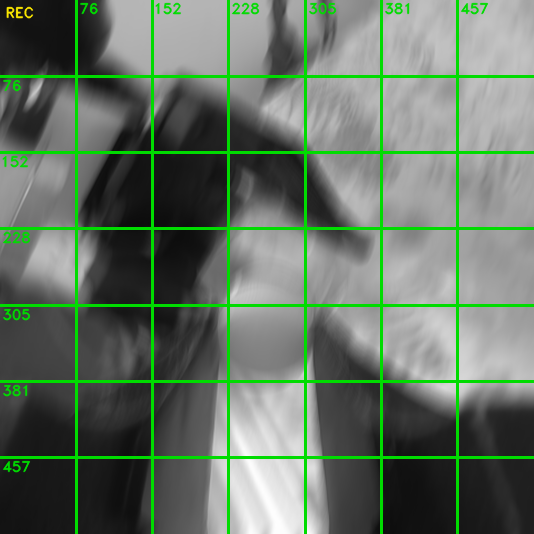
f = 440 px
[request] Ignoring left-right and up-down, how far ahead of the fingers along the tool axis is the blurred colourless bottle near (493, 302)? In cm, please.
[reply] About 17.0 cm
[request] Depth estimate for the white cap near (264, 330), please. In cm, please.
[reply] About 13.8 cm
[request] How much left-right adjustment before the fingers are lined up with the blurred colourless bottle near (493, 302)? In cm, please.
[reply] 22.1 cm to the right
